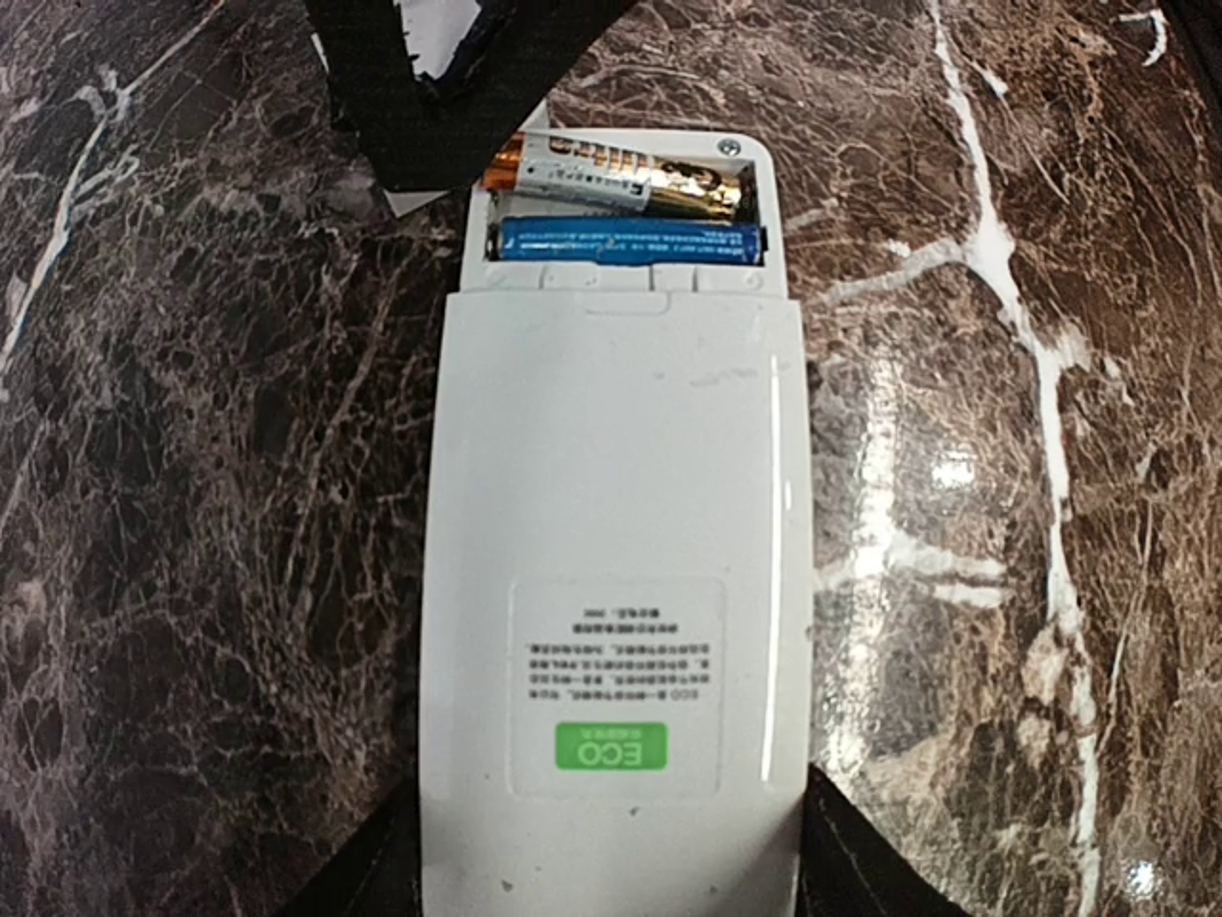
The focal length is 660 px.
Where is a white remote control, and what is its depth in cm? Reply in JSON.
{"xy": [611, 574], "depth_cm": 8.6}
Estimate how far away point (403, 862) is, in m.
0.075
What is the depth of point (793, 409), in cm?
9.1
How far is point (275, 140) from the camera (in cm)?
12.1
